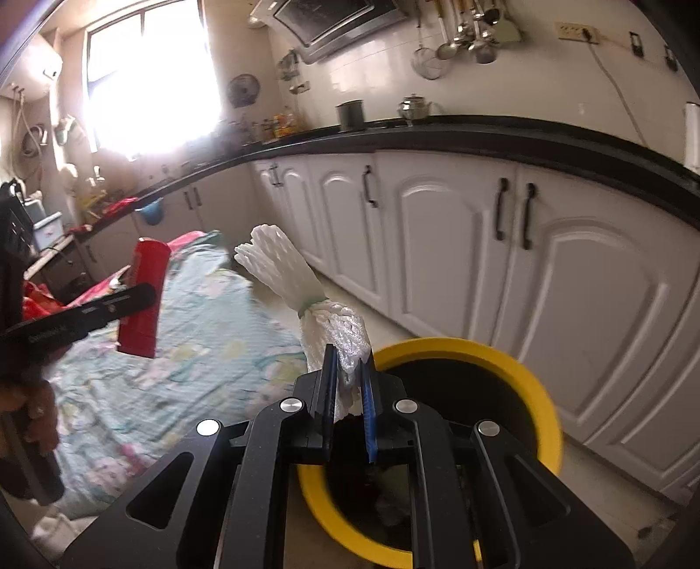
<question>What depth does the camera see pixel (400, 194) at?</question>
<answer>Approximately 65.6 centimeters.</answer>
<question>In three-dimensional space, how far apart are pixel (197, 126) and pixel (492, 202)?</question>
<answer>Around 220.9 centimeters.</answer>
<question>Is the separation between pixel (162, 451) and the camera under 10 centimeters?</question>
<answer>No.</answer>
